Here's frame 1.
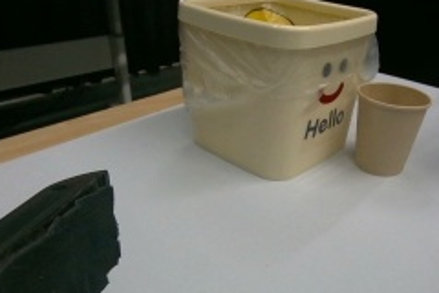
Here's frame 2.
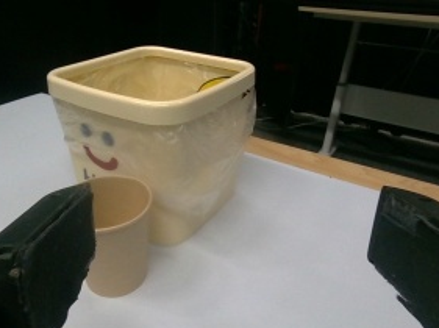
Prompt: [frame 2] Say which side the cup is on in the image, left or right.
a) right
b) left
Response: b)

